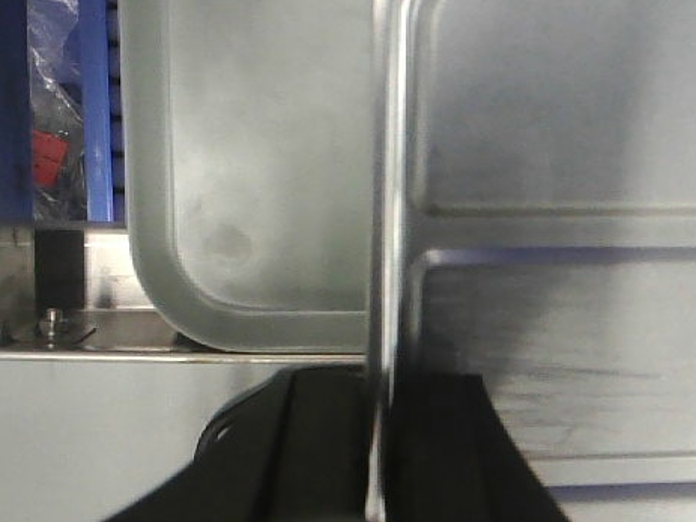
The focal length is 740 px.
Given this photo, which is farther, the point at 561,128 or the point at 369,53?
the point at 369,53

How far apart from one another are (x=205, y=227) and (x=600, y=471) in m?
0.160

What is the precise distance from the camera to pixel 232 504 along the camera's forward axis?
0.250ft

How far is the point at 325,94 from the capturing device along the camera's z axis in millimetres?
256

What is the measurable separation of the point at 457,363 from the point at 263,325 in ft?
0.449

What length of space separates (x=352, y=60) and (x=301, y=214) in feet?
0.180

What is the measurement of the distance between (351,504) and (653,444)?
3.15 inches

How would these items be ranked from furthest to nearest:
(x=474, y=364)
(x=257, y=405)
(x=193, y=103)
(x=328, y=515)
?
(x=193, y=103) → (x=474, y=364) → (x=257, y=405) → (x=328, y=515)

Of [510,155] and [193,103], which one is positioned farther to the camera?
[193,103]

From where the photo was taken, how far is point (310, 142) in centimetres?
25.7

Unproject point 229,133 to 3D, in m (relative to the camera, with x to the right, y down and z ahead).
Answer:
(-0.040, -0.043, 0.255)

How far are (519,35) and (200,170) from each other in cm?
15.6

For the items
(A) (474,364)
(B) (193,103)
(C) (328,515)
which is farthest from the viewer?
(B) (193,103)

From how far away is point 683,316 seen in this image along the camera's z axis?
0.438ft

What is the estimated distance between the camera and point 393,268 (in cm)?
12.2

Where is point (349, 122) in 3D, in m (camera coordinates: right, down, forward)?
(0.001, -0.047, 0.257)

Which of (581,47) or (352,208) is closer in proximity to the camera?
(581,47)

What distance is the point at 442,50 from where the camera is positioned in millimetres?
119

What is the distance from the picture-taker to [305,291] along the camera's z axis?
0.260 m

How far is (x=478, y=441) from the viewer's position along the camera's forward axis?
94 millimetres

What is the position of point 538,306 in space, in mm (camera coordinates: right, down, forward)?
(33, 8, 130)

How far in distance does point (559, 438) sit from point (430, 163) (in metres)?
0.056

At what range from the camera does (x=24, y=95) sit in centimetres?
25.9
